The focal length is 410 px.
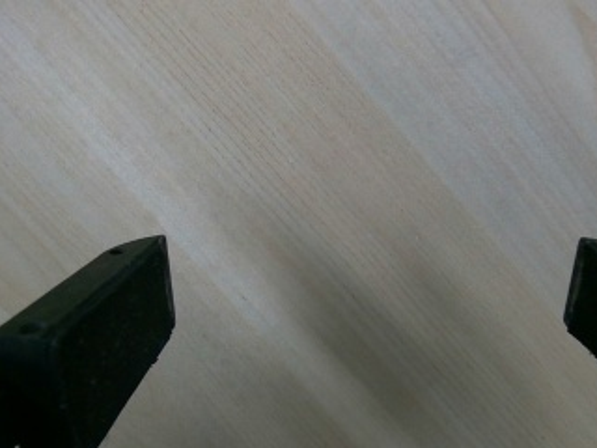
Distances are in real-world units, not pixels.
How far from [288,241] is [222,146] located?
39 mm

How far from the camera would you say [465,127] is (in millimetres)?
133

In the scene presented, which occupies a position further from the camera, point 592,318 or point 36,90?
point 36,90

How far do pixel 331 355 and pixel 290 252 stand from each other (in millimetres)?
40

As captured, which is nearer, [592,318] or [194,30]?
[592,318]

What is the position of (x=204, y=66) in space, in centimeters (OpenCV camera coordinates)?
(-3.1, -5.3, 13.9)

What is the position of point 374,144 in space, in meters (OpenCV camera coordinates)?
(0.026, -0.027, 0.136)

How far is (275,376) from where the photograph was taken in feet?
0.480

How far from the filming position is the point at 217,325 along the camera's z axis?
14.7cm

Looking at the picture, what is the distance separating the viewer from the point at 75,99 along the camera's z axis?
0.143 meters

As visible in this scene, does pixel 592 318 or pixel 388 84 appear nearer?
pixel 592 318

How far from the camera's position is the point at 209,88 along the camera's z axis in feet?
0.456

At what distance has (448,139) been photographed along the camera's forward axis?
0.134 m

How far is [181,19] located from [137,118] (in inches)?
1.42

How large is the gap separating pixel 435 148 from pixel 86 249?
0.126 metres

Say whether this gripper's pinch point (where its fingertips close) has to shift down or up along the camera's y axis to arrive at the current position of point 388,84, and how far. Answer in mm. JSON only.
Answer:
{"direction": "up", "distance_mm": 53}

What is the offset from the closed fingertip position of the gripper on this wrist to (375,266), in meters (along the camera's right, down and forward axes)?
(0.009, 0.008, 0.029)

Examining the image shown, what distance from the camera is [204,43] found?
0.138 metres

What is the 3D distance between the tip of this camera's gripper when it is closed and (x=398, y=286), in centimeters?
3.7

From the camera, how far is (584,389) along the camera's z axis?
0.137 m

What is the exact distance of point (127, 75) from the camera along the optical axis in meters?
0.141

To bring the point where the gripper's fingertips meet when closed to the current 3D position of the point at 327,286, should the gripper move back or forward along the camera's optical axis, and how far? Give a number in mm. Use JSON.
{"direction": "forward", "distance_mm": 31}

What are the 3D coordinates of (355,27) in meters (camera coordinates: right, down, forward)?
(0.019, -0.066, 0.133)

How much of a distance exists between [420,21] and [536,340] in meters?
0.118

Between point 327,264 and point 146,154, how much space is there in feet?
0.238
